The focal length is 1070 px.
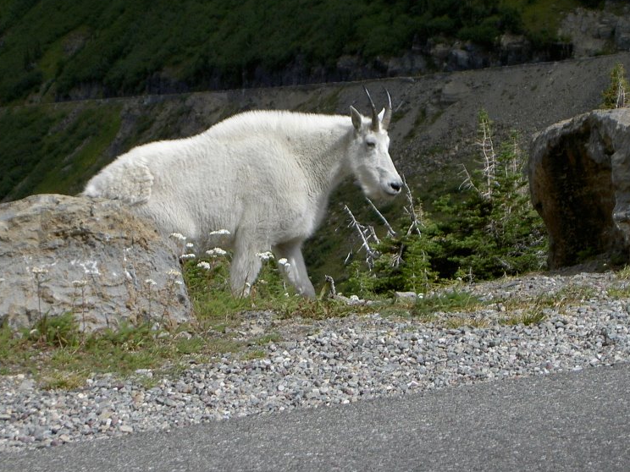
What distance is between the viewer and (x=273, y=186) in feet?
39.4

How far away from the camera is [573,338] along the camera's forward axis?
765cm

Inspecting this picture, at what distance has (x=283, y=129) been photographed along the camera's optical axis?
1264cm

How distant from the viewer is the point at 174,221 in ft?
37.5

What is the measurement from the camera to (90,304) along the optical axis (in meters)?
8.76

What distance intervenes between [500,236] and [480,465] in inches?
496

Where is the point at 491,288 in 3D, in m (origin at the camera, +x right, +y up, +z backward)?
(1.84, -0.54, -11.11)

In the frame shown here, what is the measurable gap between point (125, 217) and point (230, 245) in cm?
270

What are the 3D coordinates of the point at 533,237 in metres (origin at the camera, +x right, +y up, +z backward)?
(3.66, -0.02, -17.82)

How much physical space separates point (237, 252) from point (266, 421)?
5788mm

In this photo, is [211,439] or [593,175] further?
[593,175]

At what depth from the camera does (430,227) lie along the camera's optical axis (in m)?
16.2

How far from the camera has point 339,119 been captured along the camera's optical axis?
13451 mm

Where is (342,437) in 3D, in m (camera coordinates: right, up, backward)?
(0.15, -1.07, -5.70)

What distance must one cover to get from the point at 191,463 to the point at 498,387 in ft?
6.74

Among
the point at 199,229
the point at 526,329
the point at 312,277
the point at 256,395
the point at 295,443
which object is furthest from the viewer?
the point at 312,277

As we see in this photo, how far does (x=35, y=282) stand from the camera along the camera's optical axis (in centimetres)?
880

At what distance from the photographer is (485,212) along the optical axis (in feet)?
58.4

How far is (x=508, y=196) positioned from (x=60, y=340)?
11.1m

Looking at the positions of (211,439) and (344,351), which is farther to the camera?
(344,351)

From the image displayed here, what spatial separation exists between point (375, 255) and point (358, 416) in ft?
58.2

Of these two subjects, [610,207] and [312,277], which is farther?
[312,277]

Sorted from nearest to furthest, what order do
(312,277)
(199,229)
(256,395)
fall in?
1. (256,395)
2. (199,229)
3. (312,277)
